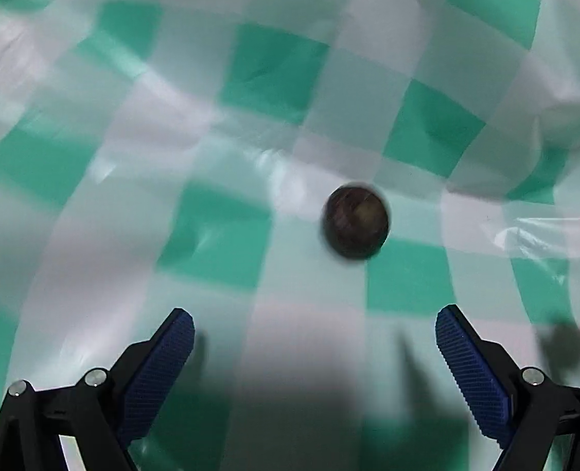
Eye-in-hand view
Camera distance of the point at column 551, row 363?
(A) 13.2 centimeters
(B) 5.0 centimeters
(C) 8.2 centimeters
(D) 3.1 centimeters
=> A
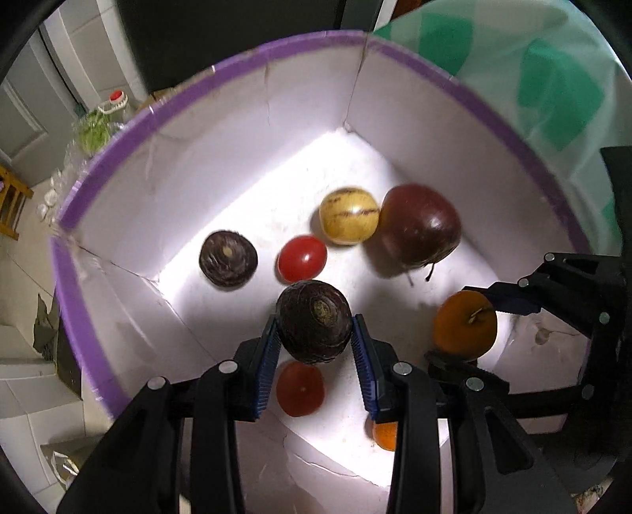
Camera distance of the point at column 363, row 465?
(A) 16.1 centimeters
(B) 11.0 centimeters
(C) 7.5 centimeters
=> A
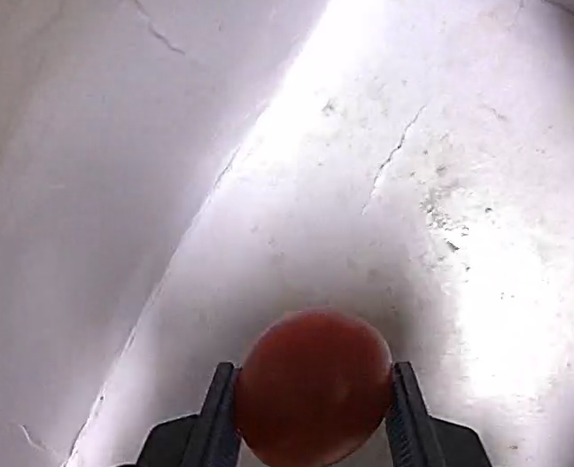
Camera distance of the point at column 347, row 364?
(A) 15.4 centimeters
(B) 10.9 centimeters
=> B
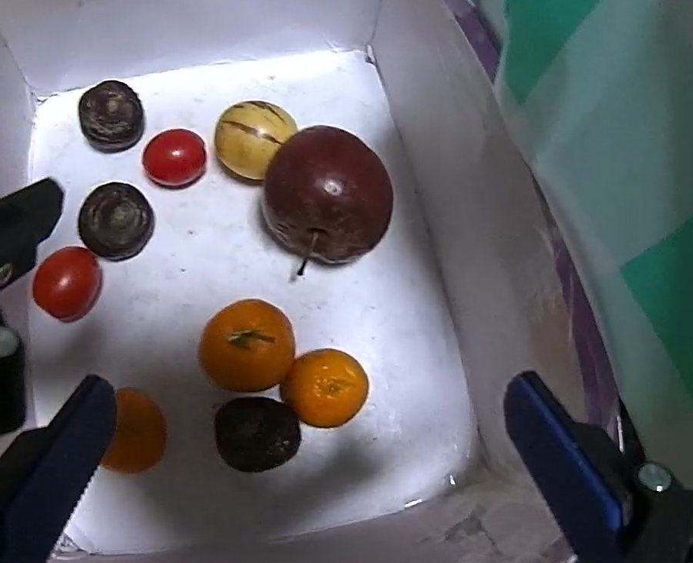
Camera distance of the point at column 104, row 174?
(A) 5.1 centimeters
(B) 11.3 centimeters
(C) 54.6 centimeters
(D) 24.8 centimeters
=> D
